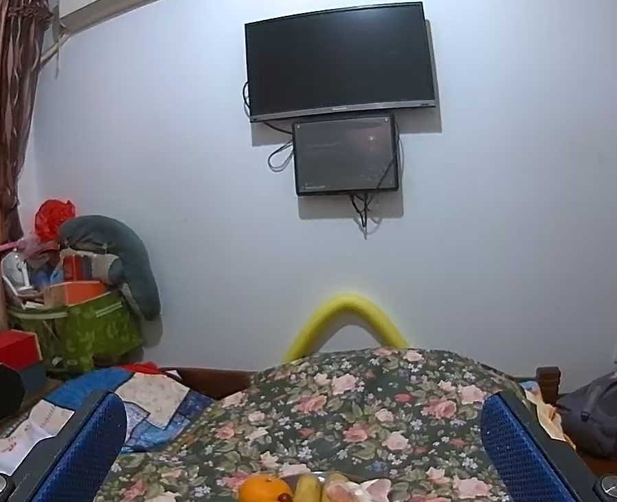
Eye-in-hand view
Depth reading at the spot at 31,192? 199 centimetres
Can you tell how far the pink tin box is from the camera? no pink tin box in this image
At what distance from the camera does the grey bag appear? 117 centimetres
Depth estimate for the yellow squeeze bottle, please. not in view
